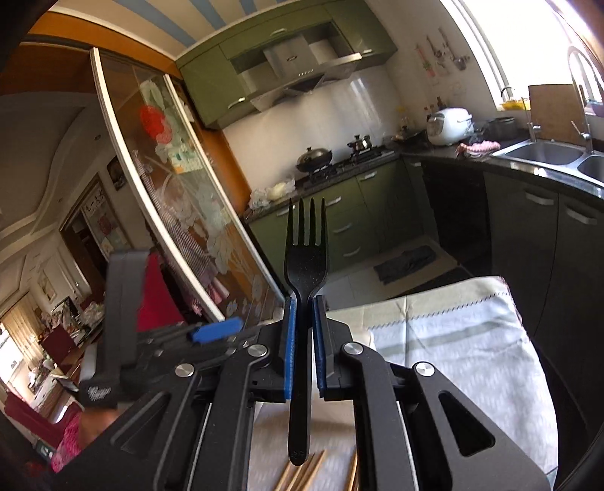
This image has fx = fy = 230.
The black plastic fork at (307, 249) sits 0.15 m from the camera.
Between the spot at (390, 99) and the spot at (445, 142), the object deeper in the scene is the spot at (390, 99).
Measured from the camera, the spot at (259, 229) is 1.78 m away.
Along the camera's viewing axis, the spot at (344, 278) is 1.94 m out.
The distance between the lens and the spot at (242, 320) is 1.21 m.
